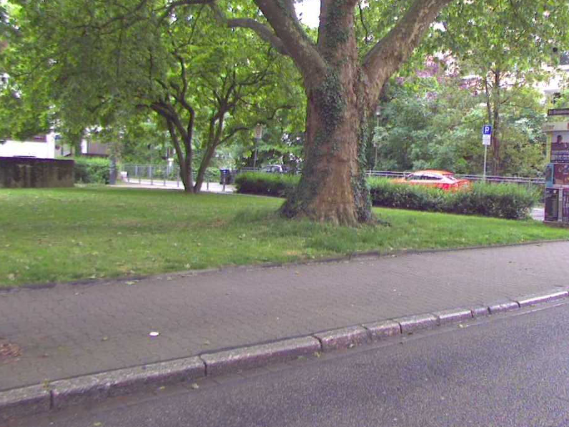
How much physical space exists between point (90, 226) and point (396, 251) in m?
5.80

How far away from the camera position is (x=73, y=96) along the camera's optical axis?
16.5 m

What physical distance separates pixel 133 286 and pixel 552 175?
12.7 m

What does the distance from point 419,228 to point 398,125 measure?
76.5 ft

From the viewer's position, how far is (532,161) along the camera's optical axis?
31.9 metres

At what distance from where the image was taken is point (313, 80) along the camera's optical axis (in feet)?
38.5

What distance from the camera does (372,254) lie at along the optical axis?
10.2 metres

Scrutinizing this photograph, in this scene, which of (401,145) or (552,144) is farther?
(401,145)

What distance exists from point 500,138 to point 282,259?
2577 cm

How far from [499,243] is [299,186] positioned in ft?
13.8

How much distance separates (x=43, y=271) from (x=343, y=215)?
6210mm

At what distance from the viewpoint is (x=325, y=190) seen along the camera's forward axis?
480 inches

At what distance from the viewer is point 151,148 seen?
5311cm

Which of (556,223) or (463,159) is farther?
(463,159)

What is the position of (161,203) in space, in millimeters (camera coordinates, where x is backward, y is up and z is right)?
(-18730, 312, -3652)

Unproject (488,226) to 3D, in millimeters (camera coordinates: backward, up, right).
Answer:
(-13853, -288, 4629)

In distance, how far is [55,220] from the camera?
42.6ft

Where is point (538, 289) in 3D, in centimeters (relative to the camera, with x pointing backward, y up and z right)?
(-816, -98, 341)

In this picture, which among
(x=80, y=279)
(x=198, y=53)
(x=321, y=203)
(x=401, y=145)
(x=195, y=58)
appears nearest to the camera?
(x=80, y=279)

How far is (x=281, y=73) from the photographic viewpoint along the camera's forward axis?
22806 millimetres

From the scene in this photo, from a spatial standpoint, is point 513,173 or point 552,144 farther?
point 513,173

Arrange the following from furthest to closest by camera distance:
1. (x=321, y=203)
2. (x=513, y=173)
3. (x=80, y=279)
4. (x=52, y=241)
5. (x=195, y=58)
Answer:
(x=513, y=173) → (x=195, y=58) → (x=321, y=203) → (x=52, y=241) → (x=80, y=279)

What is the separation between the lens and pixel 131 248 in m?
9.11
